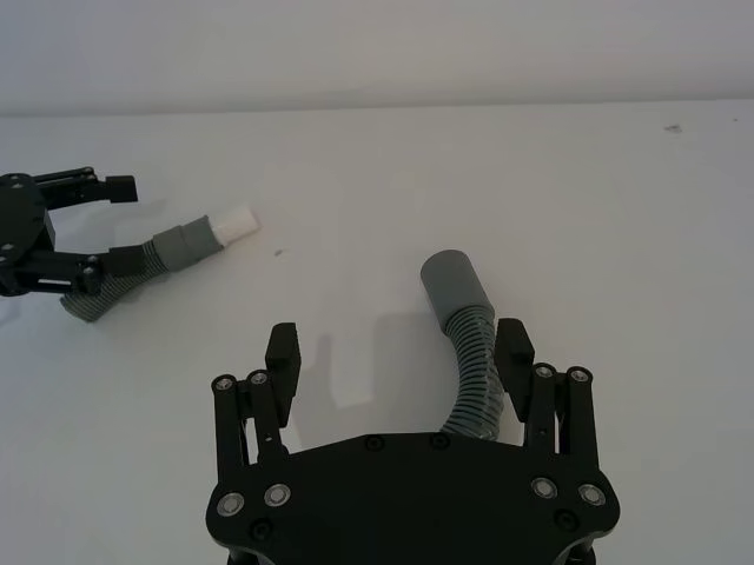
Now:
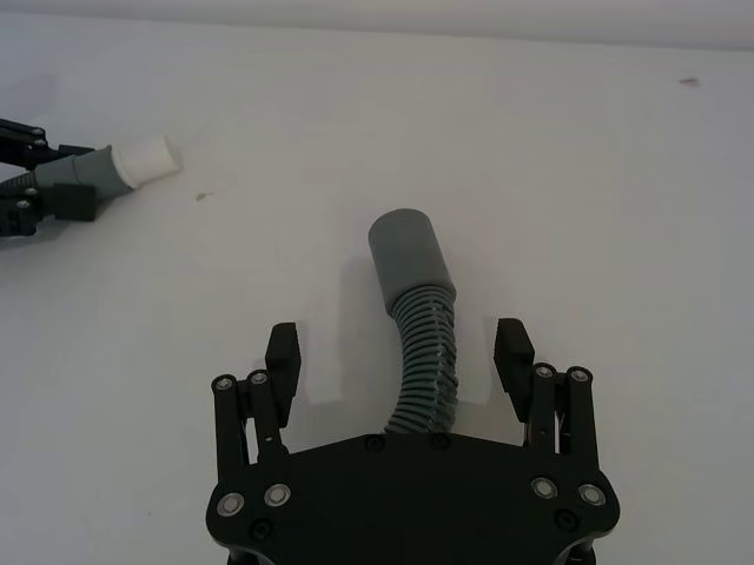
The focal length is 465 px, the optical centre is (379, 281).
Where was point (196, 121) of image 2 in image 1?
[266, 190]
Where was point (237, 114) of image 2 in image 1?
[299, 182]
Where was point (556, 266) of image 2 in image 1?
[573, 287]
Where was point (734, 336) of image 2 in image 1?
[723, 332]
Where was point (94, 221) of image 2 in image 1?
[196, 275]
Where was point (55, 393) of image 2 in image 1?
[186, 408]
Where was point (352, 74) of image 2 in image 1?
[390, 143]
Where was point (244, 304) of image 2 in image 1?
[325, 331]
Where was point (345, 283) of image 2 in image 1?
[404, 310]
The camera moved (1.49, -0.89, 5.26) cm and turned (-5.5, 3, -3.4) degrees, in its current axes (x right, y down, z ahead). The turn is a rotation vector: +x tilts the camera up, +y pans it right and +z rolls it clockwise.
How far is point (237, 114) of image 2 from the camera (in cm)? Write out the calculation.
Same point in image 1: (299, 182)
Lens distortion: small
Without the rotation = (299, 182) rotated by (5.5, -3, 3.4) degrees = (279, 127)
Disparity in x = 279 − 237 = 42 px
Pixels from centre = 279 − 379 = -100 px
Depth = (focal length × move right − pixels from centre × move ahead) / disparity = (465 × 1.49 − (-100) × 5.26) / 42 = (692.85 − (-526)) / 42 = 1218.85 / 42 = 29.0 cm
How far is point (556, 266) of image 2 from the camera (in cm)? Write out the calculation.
Same point in image 1: (573, 287)
Lens distortion: small
Without the rotation = (573, 287) rotated by (5.5, -3, 3.4) degrees = (546, 253)
Disparity in y = 253 − 266 = -13 px
Pixels from centre = 253 − 281 = -28 px
Depth = (focal length × move down − pixels from centre × move ahead) / disparity = (465 × (-0.89) − (-28) × 5.26) / (-13) = (-413.85 − (-147.28)) / (-13) = -266.57 / (-13) = 20.5 cm
